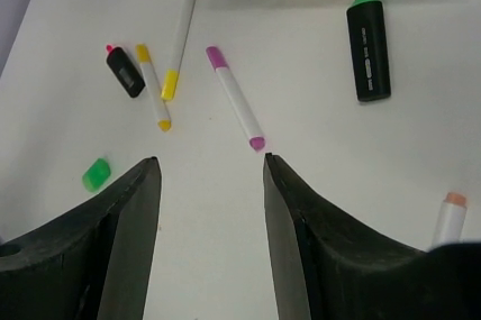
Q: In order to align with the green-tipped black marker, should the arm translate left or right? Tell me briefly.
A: Right for the green-tipped black marker.
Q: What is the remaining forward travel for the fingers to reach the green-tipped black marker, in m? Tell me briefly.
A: 0.180 m.
